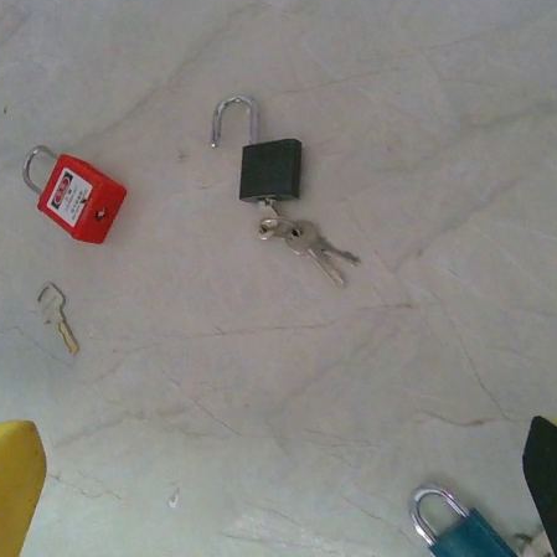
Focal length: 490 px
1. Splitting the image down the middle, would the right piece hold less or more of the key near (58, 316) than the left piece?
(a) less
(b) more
(a) less
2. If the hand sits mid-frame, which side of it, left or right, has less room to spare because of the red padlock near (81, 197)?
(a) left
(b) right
(a) left
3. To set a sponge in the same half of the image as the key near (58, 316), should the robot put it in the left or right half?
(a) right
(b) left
(b) left
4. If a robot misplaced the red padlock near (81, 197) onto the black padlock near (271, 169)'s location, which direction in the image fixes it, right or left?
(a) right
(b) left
(b) left
